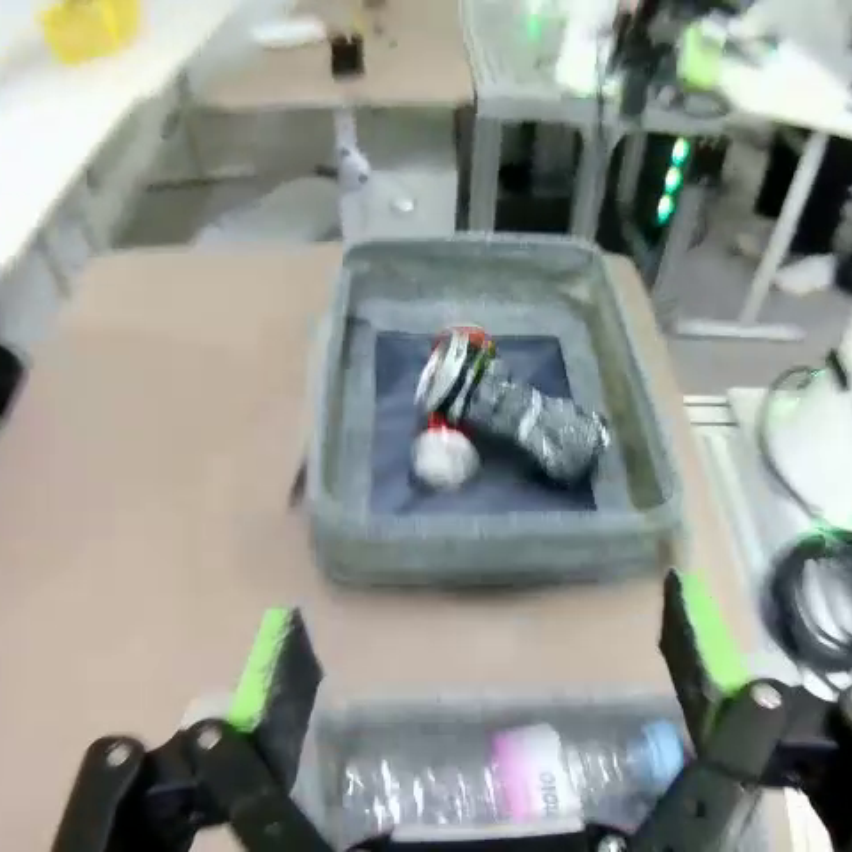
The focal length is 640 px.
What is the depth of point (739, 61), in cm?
154.5
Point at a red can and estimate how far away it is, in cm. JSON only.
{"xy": [442, 460], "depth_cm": 42.3}
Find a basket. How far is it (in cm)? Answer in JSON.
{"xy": [492, 545], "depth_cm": 35.1}
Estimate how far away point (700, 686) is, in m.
0.106
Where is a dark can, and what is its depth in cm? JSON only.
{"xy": [544, 425], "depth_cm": 43.9}
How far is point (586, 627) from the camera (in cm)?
40.1
